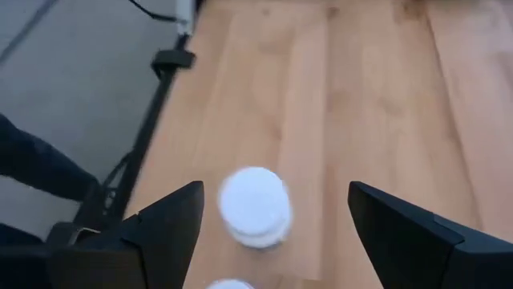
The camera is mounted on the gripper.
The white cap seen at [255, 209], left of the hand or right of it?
Left.
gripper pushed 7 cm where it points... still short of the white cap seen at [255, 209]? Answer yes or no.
No.
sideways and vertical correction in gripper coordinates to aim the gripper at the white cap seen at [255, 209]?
Left by 1.1 cm / down by 3.8 cm.
